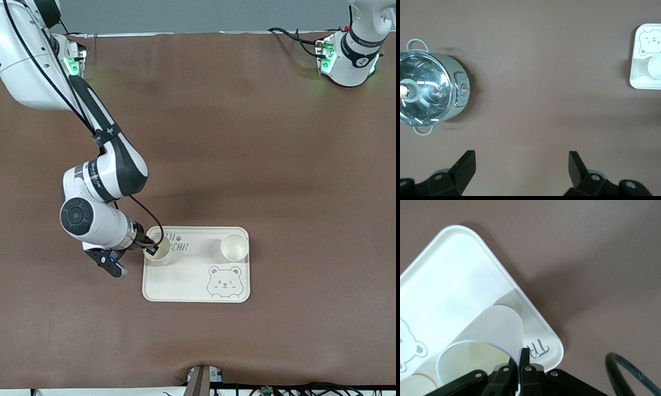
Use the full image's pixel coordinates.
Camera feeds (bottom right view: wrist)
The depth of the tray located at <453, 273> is 201 millimeters.
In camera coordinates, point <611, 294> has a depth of 188 millimeters.
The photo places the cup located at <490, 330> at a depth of 130 millimeters.
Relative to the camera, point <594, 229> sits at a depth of 169 millimeters.
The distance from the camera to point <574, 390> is 92 millimeters.
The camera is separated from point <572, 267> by 184 millimeters.
